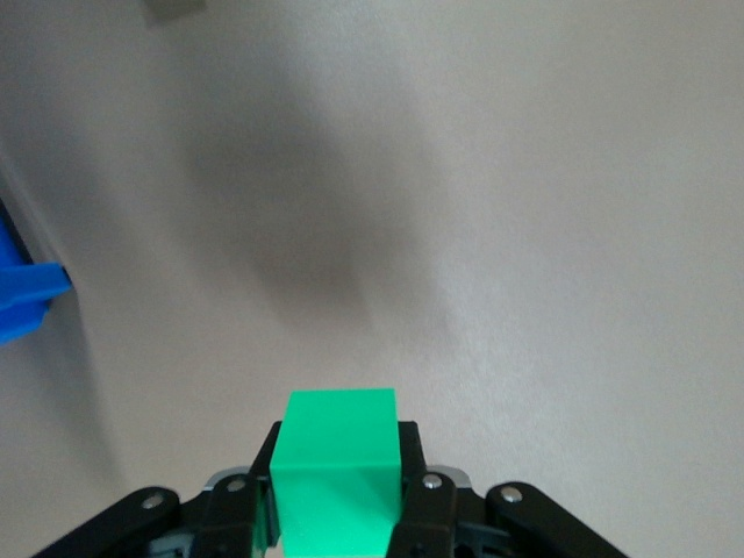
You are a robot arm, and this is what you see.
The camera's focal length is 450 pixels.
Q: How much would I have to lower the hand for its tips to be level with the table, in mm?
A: 90 millimetres
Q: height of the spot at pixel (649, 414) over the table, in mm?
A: 0 millimetres
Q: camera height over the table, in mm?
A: 245 millimetres
